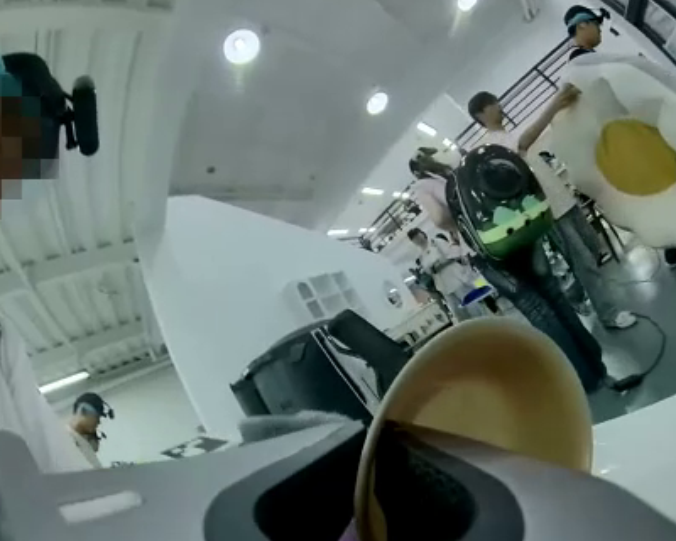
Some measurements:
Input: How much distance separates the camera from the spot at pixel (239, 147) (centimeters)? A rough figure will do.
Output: 520 centimetres.
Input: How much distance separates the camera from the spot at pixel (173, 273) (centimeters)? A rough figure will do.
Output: 179 centimetres.
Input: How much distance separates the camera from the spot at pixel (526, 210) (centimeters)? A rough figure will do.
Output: 74 centimetres.
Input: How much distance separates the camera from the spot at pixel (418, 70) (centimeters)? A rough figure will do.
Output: 517 centimetres.
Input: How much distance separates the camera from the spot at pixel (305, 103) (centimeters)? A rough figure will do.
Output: 505 centimetres.
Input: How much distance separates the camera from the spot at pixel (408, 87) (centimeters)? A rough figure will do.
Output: 551 centimetres.
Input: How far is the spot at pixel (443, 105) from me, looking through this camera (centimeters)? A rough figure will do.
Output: 585 centimetres.
